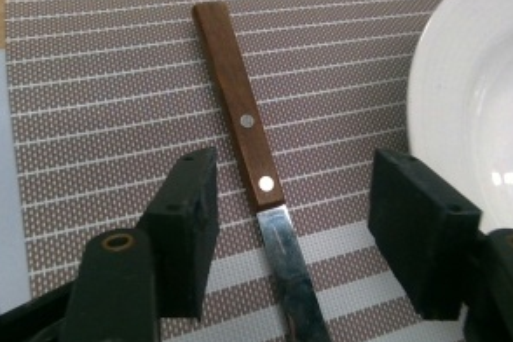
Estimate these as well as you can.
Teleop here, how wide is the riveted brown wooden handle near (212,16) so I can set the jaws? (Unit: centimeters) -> 1.3 cm, roughly.
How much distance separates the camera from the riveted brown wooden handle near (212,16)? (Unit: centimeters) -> 17.6 cm, roughly.
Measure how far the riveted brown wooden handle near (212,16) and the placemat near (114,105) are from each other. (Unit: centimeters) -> Roughly 6.1 cm.
